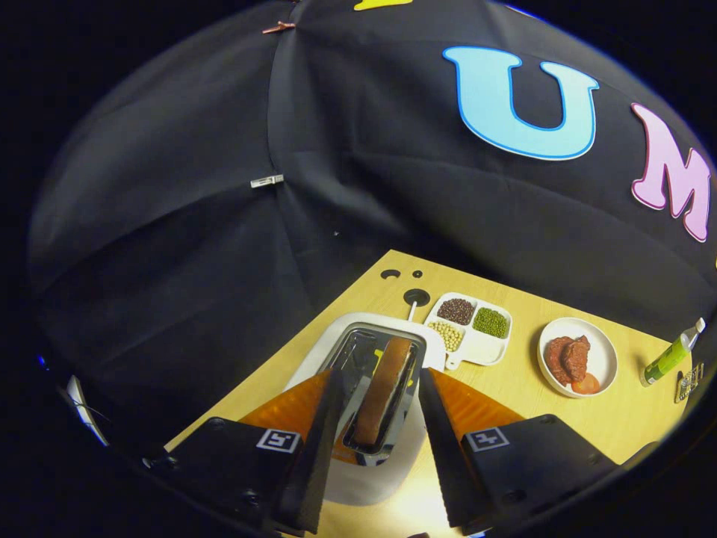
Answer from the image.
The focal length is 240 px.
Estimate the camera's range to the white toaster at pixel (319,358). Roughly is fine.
21 centimetres

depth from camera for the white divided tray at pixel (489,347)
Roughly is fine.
36 centimetres

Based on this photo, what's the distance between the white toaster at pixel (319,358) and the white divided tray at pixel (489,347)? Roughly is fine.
30 centimetres

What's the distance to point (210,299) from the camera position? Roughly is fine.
61 centimetres

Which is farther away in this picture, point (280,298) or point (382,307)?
Point (280,298)

